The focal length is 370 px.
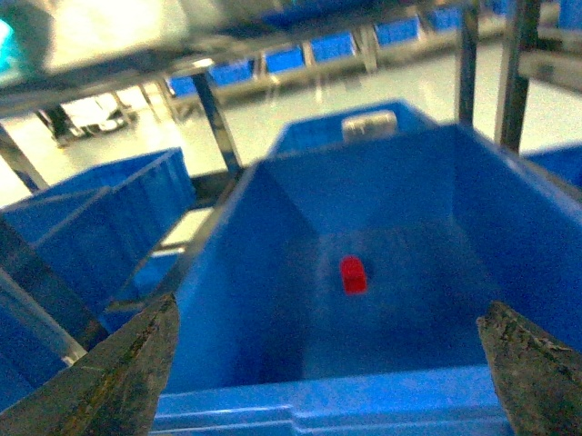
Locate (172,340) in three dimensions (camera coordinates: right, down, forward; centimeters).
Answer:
(-3.2, 3.0, 9.4)

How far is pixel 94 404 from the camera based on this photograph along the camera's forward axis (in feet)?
0.209

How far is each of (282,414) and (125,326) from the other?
149 mm

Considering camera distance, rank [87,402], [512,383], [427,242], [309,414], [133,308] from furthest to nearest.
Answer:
[133,308] > [427,242] > [309,414] > [512,383] > [87,402]

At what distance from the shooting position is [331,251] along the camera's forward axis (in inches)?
25.21

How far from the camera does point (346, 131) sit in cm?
89.1

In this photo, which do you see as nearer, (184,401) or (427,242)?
(184,401)

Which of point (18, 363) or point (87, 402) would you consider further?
point (18, 363)

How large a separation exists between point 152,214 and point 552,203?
79.2 centimetres

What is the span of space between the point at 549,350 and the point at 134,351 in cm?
8.8

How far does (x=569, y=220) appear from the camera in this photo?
30.4 cm

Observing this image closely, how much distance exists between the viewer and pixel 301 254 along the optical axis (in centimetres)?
64.8

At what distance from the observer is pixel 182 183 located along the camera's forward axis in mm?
1044

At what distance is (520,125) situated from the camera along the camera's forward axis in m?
0.895

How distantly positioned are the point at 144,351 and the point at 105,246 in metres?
0.680

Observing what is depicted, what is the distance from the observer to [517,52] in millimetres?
807

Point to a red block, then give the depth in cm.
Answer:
(354, 274), 52.2 cm

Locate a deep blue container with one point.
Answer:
(274, 227)

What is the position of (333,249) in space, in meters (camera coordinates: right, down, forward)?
(0.063, 0.044, 0.642)
